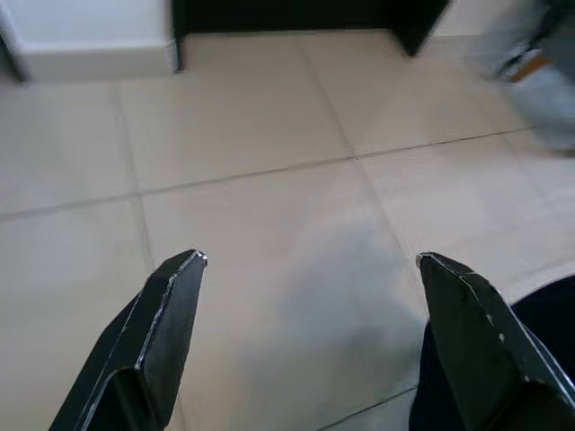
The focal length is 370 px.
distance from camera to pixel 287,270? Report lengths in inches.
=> Somewhere near 33.0 in.
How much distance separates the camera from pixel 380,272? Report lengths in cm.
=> Its depth is about 88.7 cm.
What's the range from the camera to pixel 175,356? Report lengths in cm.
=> Looks like 8.3 cm.
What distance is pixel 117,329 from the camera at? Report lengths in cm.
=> Looks like 7.3 cm.
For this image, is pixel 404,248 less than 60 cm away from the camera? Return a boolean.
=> False
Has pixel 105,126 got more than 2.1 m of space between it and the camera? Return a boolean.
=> False
